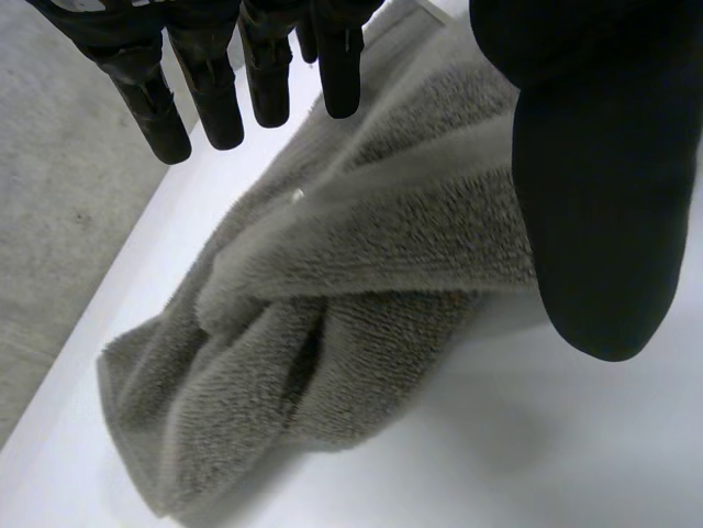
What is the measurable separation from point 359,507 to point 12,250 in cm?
66.1

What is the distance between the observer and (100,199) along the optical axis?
2.358 ft

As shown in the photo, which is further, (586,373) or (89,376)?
(89,376)

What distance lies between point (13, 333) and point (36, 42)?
0.47 meters

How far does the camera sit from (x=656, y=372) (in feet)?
0.51

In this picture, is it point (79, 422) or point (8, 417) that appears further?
point (8, 417)

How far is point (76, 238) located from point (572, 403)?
74.1cm

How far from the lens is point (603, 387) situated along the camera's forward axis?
162 mm

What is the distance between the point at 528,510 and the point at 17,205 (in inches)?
29.65

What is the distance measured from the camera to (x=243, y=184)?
486mm

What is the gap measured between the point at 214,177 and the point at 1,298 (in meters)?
0.34

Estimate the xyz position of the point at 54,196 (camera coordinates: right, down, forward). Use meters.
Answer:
(-0.465, -0.111, 0.667)

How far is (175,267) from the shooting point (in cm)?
49.4

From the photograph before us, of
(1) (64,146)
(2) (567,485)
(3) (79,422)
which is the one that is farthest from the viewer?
(1) (64,146)

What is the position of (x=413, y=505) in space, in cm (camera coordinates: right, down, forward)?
(2.5, 9.7, 17.5)

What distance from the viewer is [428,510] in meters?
0.17

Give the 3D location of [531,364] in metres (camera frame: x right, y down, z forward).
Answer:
(0.076, 0.041, 0.182)

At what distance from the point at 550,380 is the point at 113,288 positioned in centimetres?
62.1

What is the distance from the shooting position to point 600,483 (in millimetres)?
146

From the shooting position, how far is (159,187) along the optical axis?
789 millimetres

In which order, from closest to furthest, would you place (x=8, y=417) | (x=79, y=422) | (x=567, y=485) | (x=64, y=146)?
(x=567, y=485), (x=79, y=422), (x=8, y=417), (x=64, y=146)

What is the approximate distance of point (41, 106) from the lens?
67.9 cm

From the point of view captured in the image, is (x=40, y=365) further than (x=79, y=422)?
Yes
